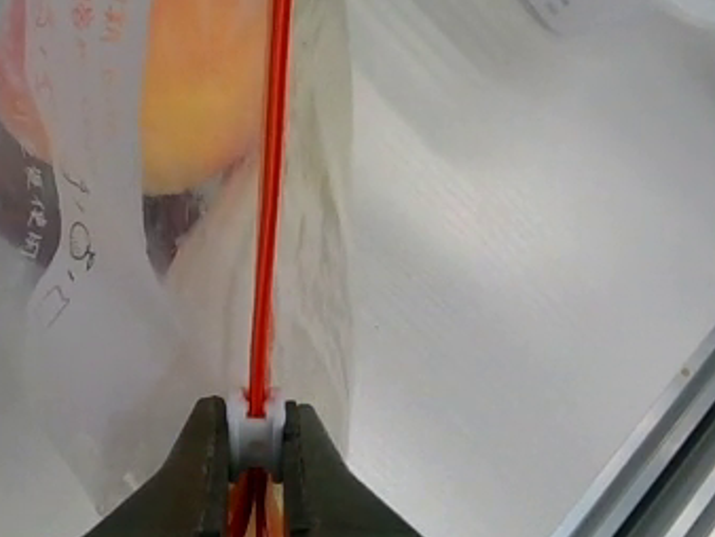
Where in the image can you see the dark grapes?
(9, 182)

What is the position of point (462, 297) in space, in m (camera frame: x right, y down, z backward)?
(0.047, 0.014, -0.388)

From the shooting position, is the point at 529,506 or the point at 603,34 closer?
the point at 529,506

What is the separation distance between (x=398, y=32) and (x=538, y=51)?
74mm

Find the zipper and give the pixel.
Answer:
[276,123]

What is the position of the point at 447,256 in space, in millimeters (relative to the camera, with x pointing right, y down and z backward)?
(41, -5, -389)

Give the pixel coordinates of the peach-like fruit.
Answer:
[172, 28]

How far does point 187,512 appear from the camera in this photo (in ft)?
0.30

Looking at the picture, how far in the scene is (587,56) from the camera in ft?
1.42

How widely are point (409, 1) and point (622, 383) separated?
0.21m

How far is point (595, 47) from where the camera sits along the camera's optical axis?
436 millimetres

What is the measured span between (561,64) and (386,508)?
368mm

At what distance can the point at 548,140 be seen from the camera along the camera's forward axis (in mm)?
418

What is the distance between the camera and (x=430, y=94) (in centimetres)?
40.0

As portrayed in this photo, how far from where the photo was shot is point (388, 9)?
40.0 cm

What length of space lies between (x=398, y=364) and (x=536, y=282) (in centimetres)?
8.1

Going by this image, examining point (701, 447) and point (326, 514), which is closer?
point (326, 514)

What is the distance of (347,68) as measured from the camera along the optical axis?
38.2 cm

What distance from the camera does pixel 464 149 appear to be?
40.1 cm
